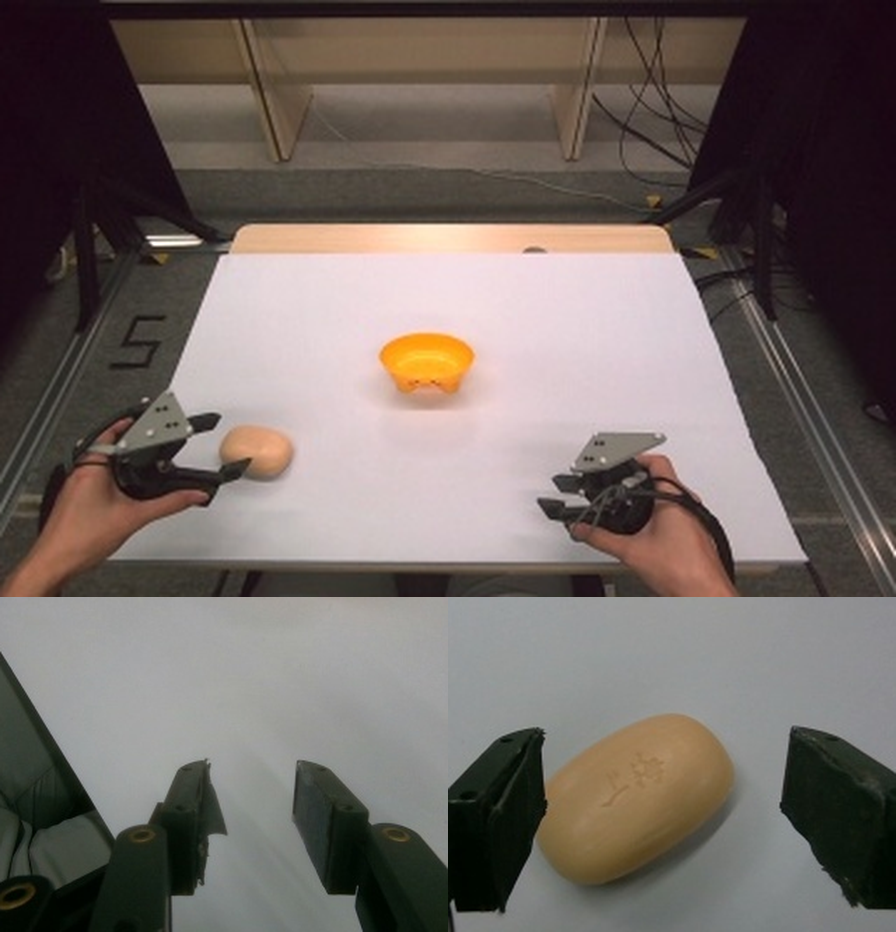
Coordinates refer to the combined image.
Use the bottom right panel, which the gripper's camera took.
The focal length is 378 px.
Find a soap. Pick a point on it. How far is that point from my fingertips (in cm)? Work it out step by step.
Where the fingertips would meet: pixel (668, 749), depth ~ 11.4 cm
Soap: pixel (636, 795), depth ~ 16.0 cm
Ahead = object depth - fingertip depth = 16.0 - 11.4 = 4.6 cm
Right of the fingertips ~ -0.9 cm
Down from the fingertips ~ 2.3 cm
Distance = sqrt(ahead**2 + right**2 + down**2) = sqrt(4.6**2 + (-0.9)**2 + 2.3**2) = 5.2 cm
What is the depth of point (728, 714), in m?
0.206
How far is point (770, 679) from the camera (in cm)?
21.3
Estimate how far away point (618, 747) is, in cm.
17.4
